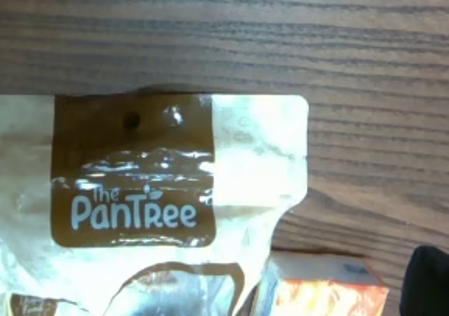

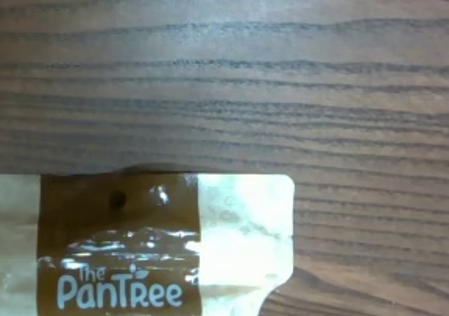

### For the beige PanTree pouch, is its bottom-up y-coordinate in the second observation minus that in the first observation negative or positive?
negative

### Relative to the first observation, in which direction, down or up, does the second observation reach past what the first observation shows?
up

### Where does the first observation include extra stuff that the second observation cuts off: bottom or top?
bottom

